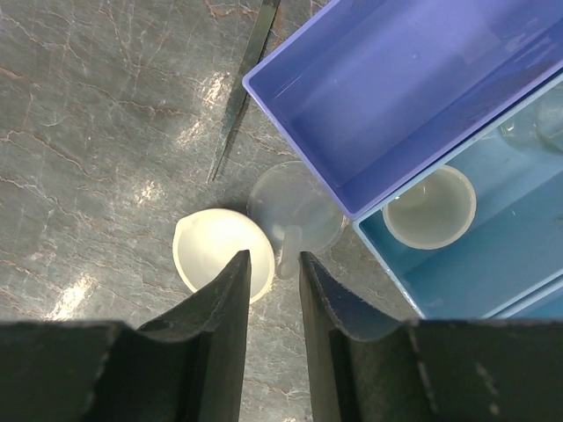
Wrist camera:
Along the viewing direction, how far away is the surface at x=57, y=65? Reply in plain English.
It's about 20.9 cm away.
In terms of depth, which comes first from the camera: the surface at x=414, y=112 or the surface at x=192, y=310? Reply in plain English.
The surface at x=192, y=310, I think.
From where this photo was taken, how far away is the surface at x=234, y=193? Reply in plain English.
Looks like 22.1 cm.
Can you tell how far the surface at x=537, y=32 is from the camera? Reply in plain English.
About 18.7 cm.
